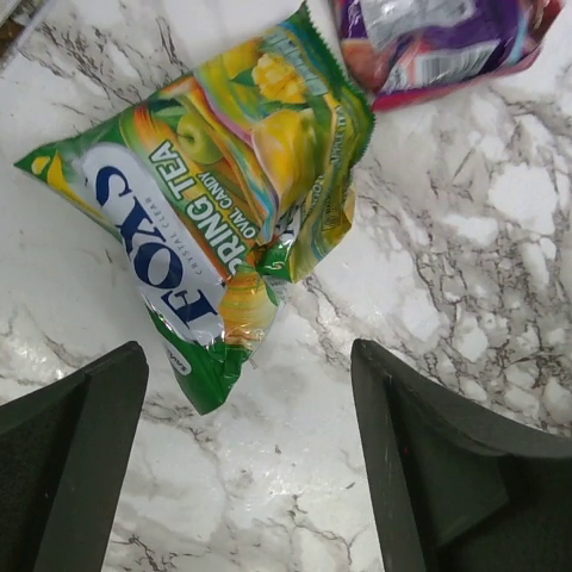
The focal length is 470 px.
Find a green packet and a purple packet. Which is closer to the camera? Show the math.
Green packet: at (217, 215), depth ≈ 19.1 cm
Purple packet: at (445, 35), depth ≈ 21.5 cm
Depths: 19.1 < 21.5
Closer: green packet
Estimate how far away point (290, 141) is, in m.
0.200
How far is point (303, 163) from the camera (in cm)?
20.0
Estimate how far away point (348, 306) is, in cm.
26.7
